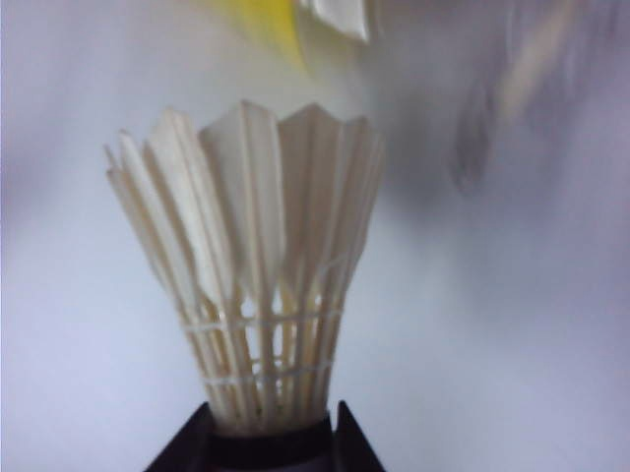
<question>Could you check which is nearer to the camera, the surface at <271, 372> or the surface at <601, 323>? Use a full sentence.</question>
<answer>From the camera's viewpoint, the closer of the surface at <271, 372> and the surface at <601, 323> is the surface at <271, 372>.</answer>
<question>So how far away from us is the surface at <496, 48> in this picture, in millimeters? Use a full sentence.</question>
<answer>The surface at <496, 48> appears at a camera distance of 141 millimetres.</answer>
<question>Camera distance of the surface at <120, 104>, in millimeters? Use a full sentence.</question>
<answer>Seen from the camera, the surface at <120, 104> lies at a depth of 176 millimetres.</answer>
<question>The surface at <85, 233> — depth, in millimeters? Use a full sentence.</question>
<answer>The surface at <85, 233> has a depth from the camera of 186 millimetres.</answer>
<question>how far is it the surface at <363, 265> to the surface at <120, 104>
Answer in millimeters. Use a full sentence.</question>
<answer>The estimated distance from the surface at <120, 104> to the surface at <363, 265> is 113 millimetres.</answer>
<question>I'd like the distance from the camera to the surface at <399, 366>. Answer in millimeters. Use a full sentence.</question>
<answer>The surface at <399, 366> appears at a camera distance of 157 millimetres.</answer>
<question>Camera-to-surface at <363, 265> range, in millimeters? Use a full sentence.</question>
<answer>The surface at <363, 265> appears at a camera distance of 158 millimetres.</answer>
